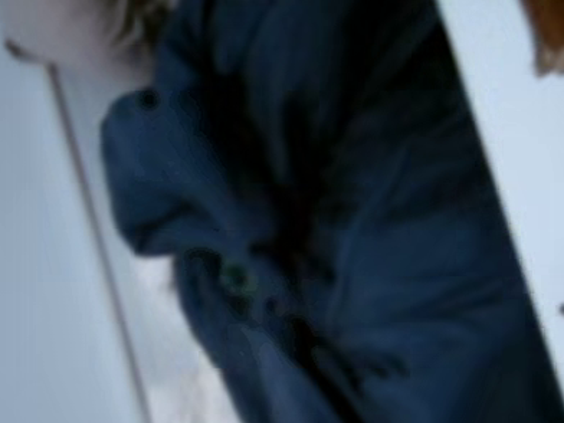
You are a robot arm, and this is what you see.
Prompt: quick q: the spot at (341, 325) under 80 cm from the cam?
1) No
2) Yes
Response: 2

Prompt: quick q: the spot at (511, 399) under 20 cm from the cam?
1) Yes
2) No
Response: 2

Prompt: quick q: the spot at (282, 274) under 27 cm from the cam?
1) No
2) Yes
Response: 1

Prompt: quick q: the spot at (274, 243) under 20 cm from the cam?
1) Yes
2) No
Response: 2

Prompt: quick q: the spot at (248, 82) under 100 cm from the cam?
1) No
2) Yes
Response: 2

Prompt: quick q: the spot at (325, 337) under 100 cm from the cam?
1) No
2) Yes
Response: 2

